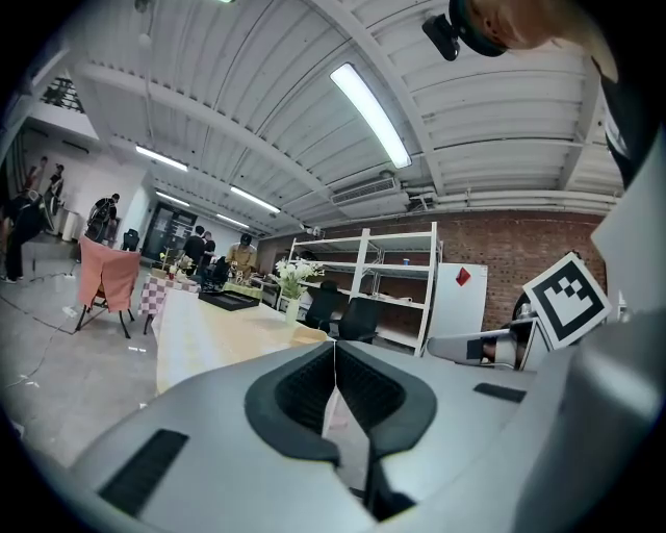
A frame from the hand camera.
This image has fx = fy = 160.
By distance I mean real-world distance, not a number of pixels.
distance from the point at column 290, row 260 to the point at column 403, row 306?
2.49 metres
Check: the point at column 420, row 157 nearer than 3 metres to camera?
Yes
Check the photo: how much farther is the point at column 436, row 192 than the point at column 343, row 125?
0.47 metres
How much depth separates the point at column 419, row 240 from the point at column 290, row 260?
1.61 metres
